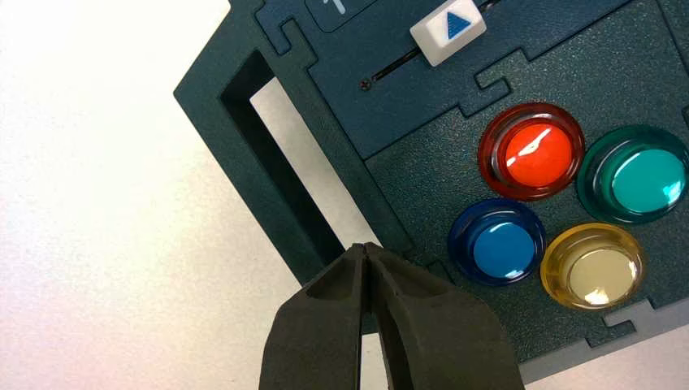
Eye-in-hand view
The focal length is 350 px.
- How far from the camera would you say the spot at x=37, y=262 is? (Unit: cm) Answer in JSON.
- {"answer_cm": 23.3}
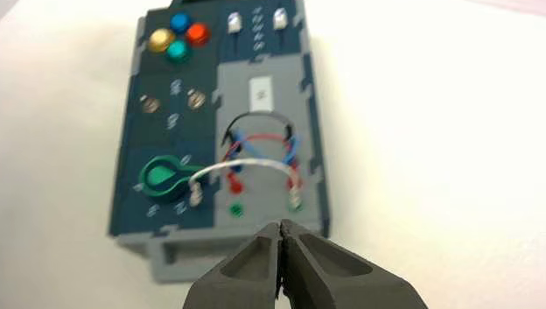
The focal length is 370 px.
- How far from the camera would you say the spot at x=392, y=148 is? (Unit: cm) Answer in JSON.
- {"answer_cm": 46.5}
